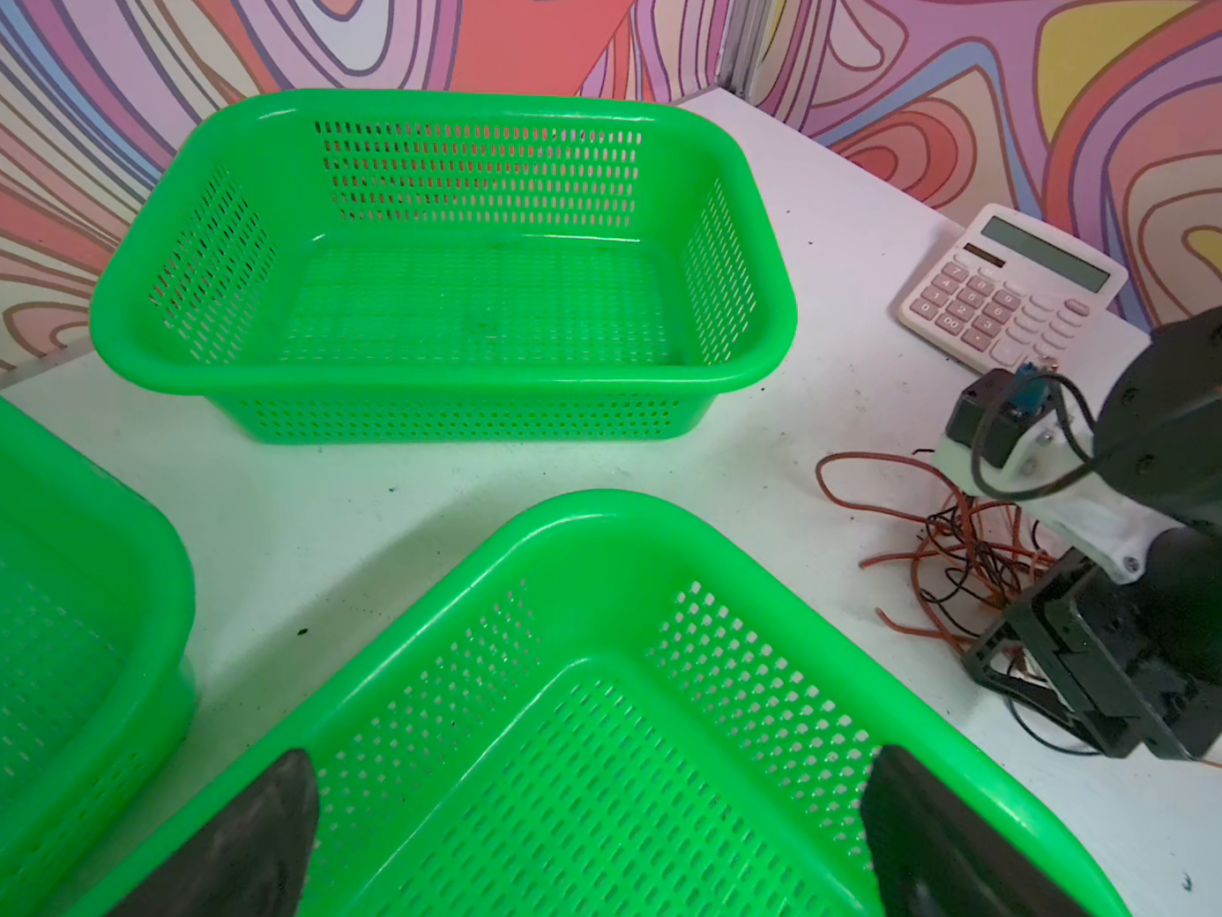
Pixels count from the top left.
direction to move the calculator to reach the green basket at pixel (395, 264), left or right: left
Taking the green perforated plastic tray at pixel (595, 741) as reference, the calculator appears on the right side in the photo.
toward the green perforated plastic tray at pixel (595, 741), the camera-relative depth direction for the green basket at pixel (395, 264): closer
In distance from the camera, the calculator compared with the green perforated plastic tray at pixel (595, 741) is farther.
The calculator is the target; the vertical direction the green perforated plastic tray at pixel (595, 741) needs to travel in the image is up.
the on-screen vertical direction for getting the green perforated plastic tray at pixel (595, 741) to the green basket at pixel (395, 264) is up
